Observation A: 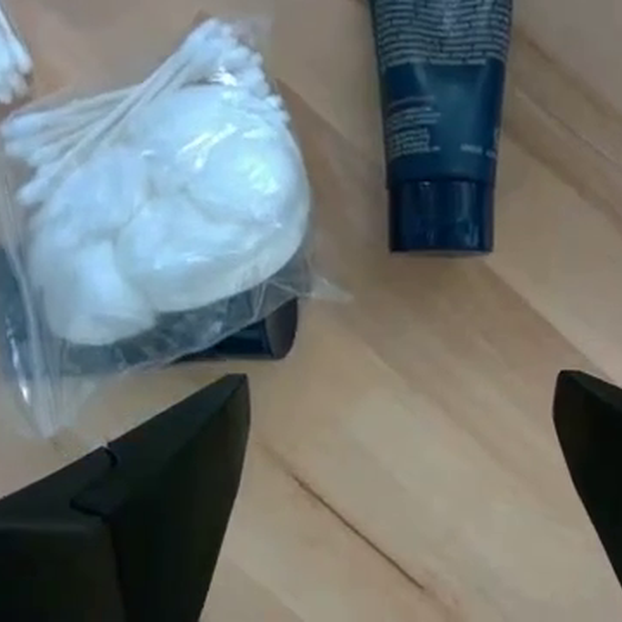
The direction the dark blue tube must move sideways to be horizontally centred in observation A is left.
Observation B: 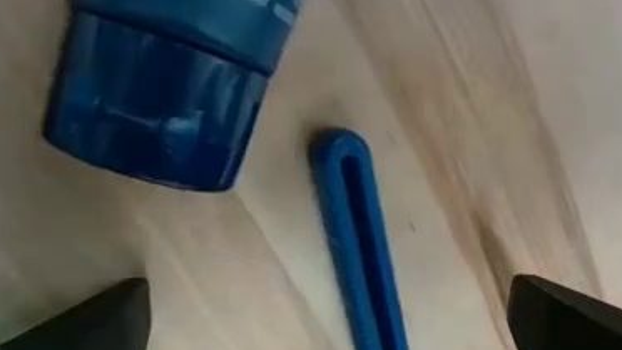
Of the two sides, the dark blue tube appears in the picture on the left.
